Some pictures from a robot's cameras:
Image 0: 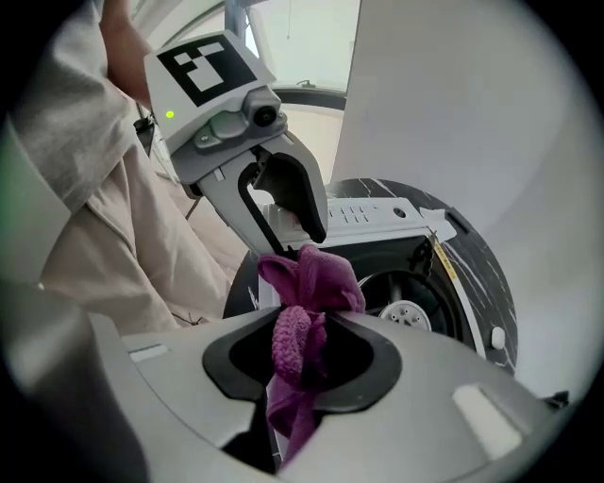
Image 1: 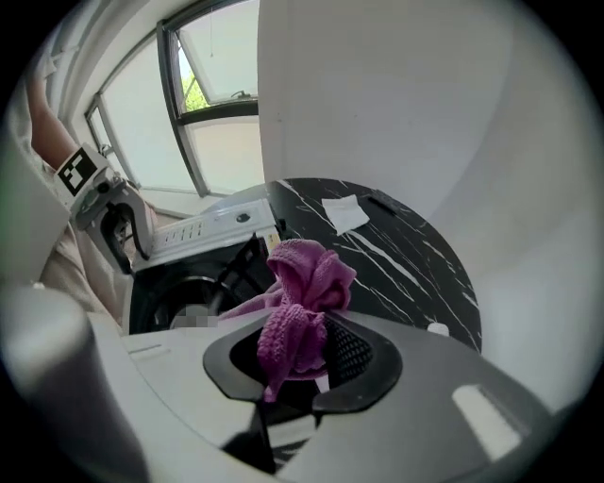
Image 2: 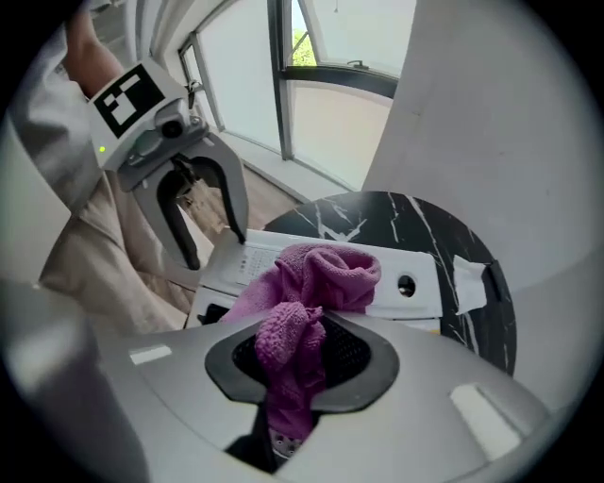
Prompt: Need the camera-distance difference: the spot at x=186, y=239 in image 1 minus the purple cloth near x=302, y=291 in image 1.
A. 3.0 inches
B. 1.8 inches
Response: A

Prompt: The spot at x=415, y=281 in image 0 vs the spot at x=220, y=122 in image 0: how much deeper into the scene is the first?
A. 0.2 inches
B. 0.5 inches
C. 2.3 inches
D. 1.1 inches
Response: C

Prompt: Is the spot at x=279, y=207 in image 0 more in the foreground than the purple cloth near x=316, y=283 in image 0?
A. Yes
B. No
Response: B

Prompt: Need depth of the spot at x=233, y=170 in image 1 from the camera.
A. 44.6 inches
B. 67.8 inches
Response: A

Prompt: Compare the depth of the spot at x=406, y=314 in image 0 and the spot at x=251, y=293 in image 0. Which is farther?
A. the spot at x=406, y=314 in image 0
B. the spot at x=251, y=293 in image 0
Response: B

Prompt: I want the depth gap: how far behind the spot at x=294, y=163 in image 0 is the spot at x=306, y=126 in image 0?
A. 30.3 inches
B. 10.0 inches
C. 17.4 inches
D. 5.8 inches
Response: A

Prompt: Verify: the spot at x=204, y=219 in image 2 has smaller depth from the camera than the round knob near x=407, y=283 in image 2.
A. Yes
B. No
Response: B

